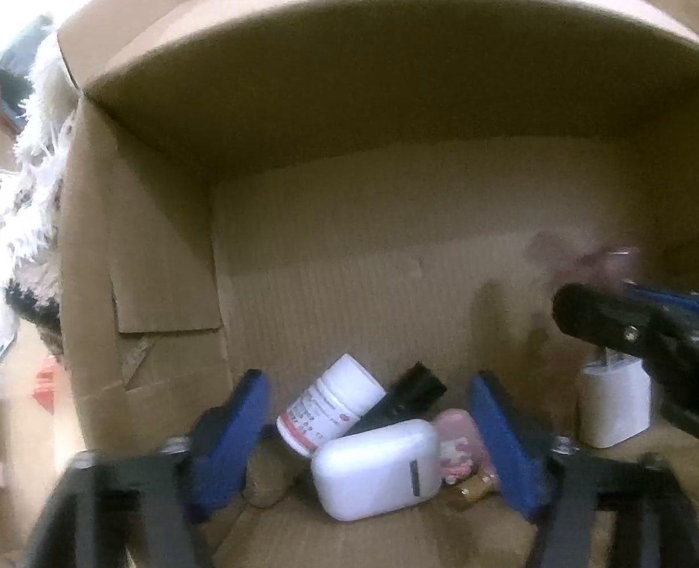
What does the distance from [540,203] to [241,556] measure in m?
0.219

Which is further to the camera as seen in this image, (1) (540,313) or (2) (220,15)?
(1) (540,313)

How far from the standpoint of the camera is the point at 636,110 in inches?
4.83

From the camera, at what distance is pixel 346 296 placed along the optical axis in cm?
16.8

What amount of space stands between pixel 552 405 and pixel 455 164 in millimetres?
135

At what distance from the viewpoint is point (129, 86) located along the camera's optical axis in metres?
0.084

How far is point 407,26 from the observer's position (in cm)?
8.4

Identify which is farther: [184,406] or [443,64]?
[184,406]

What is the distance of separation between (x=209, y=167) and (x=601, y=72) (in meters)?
0.187

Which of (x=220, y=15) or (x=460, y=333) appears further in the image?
(x=460, y=333)

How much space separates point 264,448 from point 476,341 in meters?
0.119

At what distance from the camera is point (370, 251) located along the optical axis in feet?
0.553

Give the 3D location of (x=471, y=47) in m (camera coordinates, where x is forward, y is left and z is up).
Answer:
(0.094, -0.041, 0.081)

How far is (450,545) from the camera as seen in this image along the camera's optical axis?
0.328 feet

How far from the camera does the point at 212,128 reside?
0.124 metres

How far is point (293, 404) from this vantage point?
0.487 feet

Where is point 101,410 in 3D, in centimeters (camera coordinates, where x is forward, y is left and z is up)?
(7.9, 7.4, -3.7)

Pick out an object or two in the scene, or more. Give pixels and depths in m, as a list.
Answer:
- black tube (402, 396): 0.147 m
- white pill bottle (331, 406): 0.140 m
- cardboard box (147, 246): 0.118 m
- white charger block (615, 403): 0.127 m
- white earbud case (377, 469): 0.121 m
